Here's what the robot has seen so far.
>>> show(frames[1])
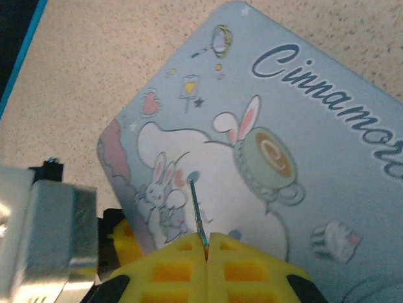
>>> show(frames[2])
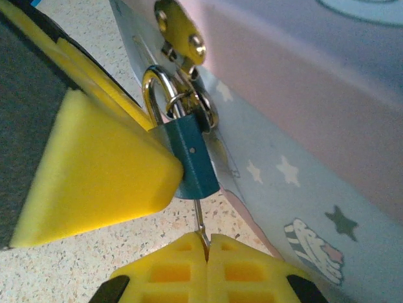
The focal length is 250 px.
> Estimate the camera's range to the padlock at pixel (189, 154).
around 0.073m
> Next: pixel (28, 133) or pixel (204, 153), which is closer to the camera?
pixel (28, 133)
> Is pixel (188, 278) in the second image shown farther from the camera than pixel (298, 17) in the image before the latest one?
no
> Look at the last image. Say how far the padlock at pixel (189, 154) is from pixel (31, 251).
around 0.231m
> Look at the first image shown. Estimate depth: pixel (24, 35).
around 0.560m
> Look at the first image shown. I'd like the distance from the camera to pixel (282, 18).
around 0.208m
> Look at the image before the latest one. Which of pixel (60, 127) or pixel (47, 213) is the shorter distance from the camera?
pixel (47, 213)
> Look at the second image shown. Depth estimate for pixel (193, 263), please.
around 0.070m
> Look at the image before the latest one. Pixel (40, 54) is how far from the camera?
around 0.471m
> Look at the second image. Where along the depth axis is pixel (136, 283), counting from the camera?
around 0.061m
